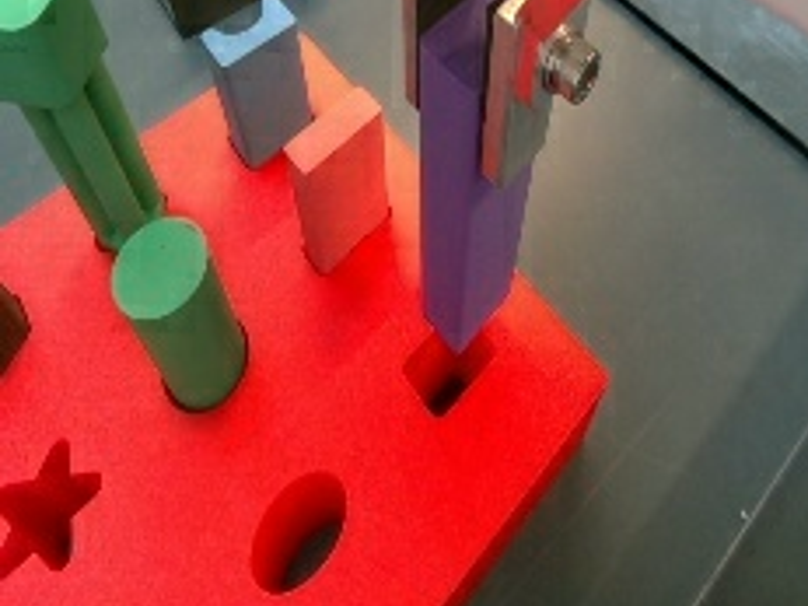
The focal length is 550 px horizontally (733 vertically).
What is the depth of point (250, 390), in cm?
22.1
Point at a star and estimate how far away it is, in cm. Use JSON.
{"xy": [40, 513], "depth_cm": 20.0}
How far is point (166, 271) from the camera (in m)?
0.188
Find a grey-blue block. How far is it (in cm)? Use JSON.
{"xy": [260, 75], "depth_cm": 25.2}
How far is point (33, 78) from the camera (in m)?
0.179
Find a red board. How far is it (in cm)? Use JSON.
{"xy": [183, 544], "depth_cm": 19.4}
